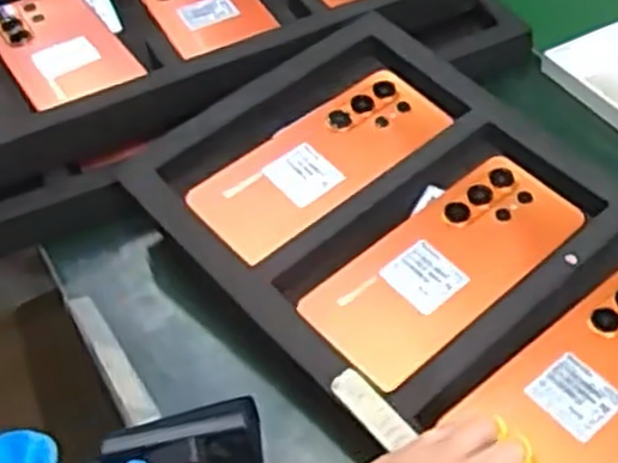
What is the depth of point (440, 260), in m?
0.496
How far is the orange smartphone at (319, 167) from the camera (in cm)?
55.0
